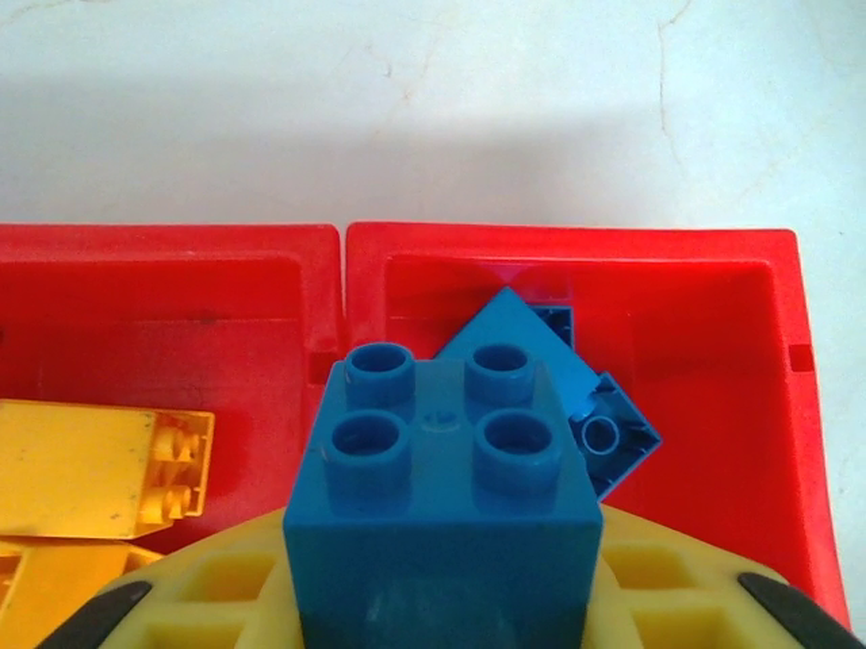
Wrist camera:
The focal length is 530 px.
Looking at the gripper, is the red tray at 801,404 off to its left or its right?
Answer:
Easy: right.
In gripper-forward terms, how far away is the red tray at 801,404 from the tips?
Answer:
Around 4.4 cm forward.
Report fingertip-to-blue brick at 444,521 range.
Answer:
It's 4.1 cm.
